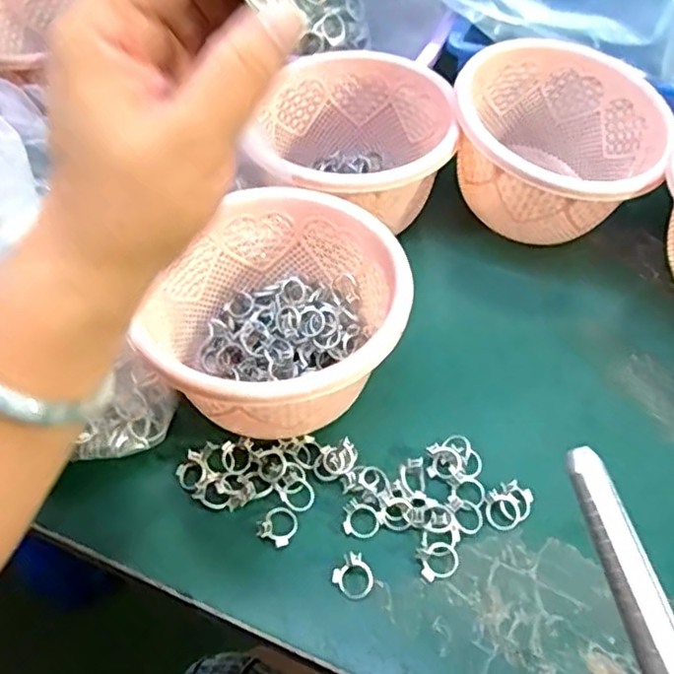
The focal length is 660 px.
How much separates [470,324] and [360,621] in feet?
0.657

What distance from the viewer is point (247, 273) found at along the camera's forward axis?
16.98 inches

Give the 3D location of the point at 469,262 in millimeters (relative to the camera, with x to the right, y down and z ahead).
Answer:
(95, -53, 474)

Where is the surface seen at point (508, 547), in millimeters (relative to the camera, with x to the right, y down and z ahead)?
(90, 110, 347)

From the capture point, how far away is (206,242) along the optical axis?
0.399 meters

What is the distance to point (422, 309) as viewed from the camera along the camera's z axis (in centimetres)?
44.1

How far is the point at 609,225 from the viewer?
50.2 centimetres

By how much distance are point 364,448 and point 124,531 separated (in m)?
0.138

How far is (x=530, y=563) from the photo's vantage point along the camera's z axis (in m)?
0.343

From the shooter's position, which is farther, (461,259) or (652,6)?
(652,6)

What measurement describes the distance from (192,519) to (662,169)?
0.354m

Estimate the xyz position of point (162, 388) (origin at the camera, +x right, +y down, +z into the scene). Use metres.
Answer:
(-0.101, 0.030, 0.381)

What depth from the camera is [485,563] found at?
1.122ft

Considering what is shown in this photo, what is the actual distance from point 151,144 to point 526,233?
0.326m

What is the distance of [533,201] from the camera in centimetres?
43.0

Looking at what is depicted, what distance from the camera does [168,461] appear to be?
15.01 inches

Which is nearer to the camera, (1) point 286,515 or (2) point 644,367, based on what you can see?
(1) point 286,515

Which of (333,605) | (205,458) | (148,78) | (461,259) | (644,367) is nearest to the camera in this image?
(148,78)

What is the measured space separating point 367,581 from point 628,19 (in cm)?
48.9

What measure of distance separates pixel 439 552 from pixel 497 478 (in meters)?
0.057

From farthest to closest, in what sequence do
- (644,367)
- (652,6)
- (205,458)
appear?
(652,6) > (644,367) > (205,458)

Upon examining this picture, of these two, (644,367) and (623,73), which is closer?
(644,367)

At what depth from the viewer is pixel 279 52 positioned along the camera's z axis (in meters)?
0.208
